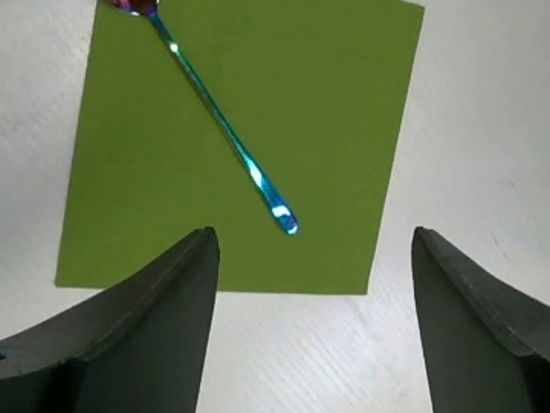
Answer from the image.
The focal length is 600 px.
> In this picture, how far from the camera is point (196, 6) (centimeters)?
32.4
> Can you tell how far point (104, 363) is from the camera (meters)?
0.077
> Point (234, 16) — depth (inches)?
13.1
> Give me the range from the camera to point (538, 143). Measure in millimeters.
449
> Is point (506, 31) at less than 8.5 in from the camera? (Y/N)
N
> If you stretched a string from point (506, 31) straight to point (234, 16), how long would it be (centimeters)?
20.5
